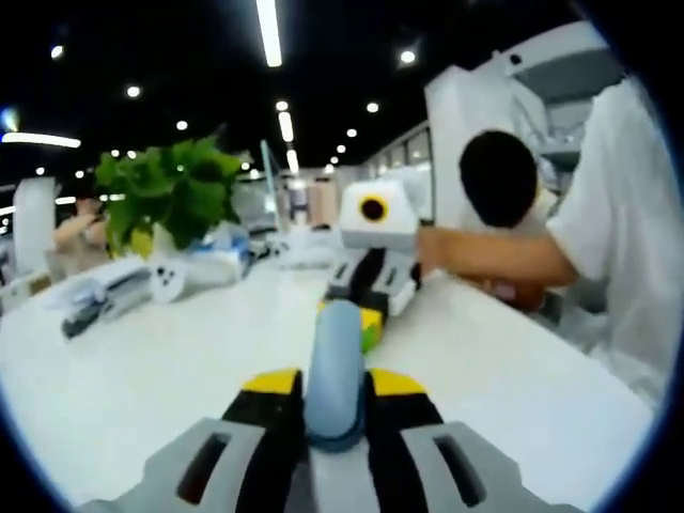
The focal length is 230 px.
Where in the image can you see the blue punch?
(336, 369)

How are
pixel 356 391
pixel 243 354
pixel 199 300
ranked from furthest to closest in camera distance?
pixel 199 300 > pixel 243 354 > pixel 356 391

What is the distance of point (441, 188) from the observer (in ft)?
8.500

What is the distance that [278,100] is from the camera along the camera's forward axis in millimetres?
2899

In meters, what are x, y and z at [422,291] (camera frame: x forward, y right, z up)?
(0.279, 0.105, -0.032)

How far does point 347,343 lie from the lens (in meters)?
0.090

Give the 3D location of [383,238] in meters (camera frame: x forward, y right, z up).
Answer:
(0.219, 0.041, 0.026)

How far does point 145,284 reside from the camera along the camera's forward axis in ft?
1.027

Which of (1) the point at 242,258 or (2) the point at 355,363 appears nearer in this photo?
(2) the point at 355,363

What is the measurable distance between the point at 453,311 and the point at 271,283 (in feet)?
0.827

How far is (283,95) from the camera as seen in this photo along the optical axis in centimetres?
281.3

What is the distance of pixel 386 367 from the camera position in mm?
145

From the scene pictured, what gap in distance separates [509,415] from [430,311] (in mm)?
146

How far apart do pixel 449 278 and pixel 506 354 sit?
201 millimetres

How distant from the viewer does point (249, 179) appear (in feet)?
19.674

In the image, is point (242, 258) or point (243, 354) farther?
point (242, 258)

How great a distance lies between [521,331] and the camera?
158 millimetres

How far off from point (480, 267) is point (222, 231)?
40.6 cm
